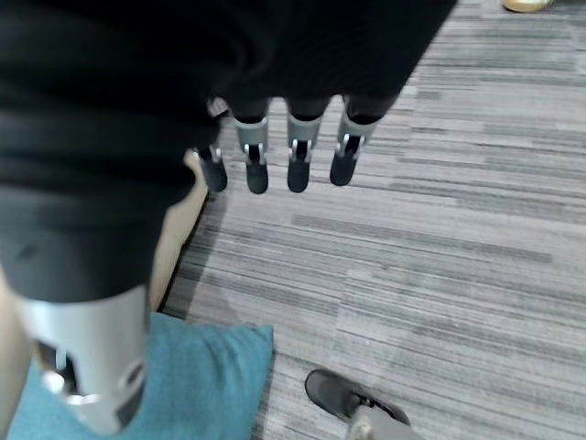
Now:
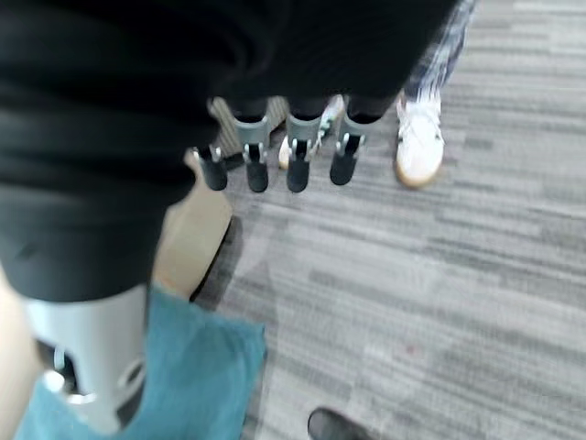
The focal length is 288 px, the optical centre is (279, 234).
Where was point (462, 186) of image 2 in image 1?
[419, 130]
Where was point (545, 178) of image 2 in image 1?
[486, 118]
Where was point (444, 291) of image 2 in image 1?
[410, 217]
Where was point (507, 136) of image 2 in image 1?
[453, 87]
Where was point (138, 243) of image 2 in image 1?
on the gripper
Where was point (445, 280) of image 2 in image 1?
[410, 207]
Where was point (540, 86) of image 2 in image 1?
[477, 45]
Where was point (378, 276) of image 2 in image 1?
[353, 211]
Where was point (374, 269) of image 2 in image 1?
[349, 207]
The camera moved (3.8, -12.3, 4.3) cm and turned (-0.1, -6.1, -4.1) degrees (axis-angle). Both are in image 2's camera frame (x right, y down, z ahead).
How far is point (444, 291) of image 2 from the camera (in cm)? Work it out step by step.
In image 1: (410, 217)
Lens distortion: small
Without the rotation = (410, 217) rotated by (0.1, 6.1, 4.1) degrees = (450, 227)
Shift in y = 227 − 291 = -64 px
Pixels from centre = 227 − 234 = -7 px
Depth = (focal length × move down − pixels from centre × move ahead) / shift = (288 × (-12.3) − (-7) × 4.3) / (-64) = (-3542.4 − (-30.1)) / (-64) = -3512.3 / (-64) = 54.9 cm
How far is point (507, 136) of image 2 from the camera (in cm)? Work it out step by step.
In image 1: (453, 87)
Lens distortion: small
Without the rotation = (453, 87) rotated by (0.1, 6.1, 4.1) degrees = (509, 90)
Shift in y = 90 − 136 = -46 px
Pixels from centre = 90 − 234 = -144 px
Depth = (focal length × move down − pixels from centre × move ahead) / shift = (288 × (-12.3) − (-144) × 4.3) / (-46) = (-3542.4 − (-619.2)) / (-46) = -2923.2 / (-46) = 63.5 cm
